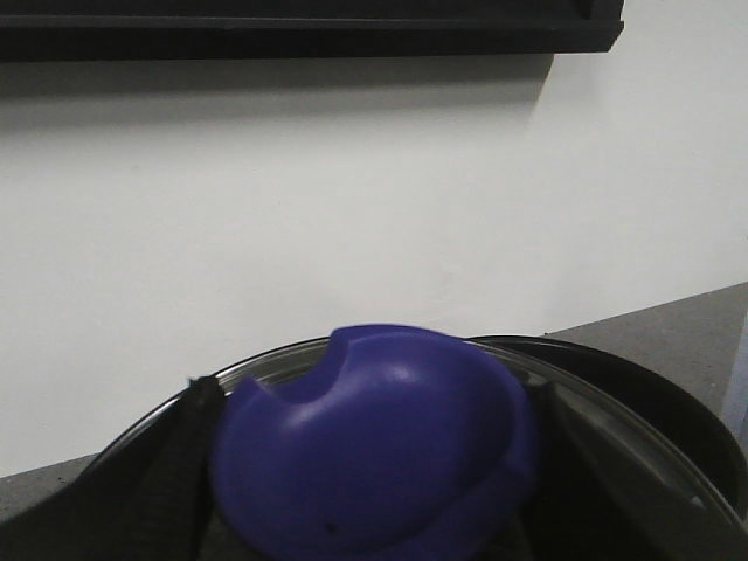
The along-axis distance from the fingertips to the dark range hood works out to 22.9 centimeters.
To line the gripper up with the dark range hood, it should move 17.0 centimeters to the left and 7.7 centimeters up.
